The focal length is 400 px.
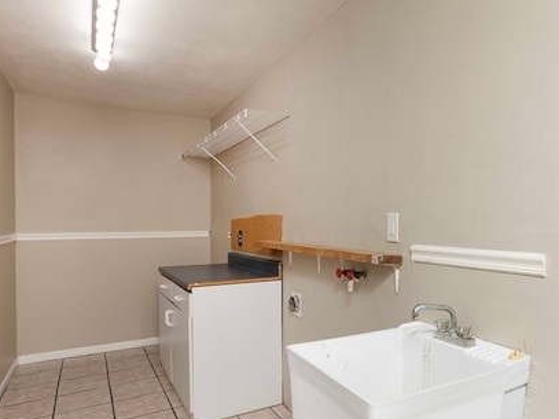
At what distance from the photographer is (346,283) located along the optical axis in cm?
202

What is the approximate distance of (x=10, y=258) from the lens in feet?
11.5

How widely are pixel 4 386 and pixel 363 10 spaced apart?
11.4 feet

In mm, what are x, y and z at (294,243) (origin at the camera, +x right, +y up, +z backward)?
(104, -213, -2480)

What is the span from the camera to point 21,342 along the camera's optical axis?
373 cm

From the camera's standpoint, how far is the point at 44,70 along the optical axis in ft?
10.4

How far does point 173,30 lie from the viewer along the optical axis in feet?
8.04

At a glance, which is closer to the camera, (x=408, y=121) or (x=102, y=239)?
(x=408, y=121)

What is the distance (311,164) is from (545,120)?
1.42m

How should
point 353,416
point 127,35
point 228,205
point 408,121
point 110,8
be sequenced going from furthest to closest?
point 228,205 > point 127,35 > point 110,8 > point 408,121 > point 353,416

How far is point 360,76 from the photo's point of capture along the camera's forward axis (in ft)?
6.35

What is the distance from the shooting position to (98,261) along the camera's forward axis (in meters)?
4.00

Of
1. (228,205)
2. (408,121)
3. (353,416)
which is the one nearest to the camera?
(353,416)

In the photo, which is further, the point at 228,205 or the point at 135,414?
the point at 228,205

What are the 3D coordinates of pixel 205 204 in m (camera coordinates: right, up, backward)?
(-0.74, 0.05, -4.39)

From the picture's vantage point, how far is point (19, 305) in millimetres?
3736

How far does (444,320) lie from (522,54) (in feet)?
3.05

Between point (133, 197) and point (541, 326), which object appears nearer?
point (541, 326)

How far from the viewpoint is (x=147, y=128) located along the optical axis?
4174mm

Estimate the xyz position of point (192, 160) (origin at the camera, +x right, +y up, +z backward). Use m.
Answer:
(-0.85, 0.50, -4.34)

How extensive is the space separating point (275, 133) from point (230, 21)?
0.76 metres

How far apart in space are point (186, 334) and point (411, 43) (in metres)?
2.03

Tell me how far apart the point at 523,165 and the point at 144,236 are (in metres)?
3.66
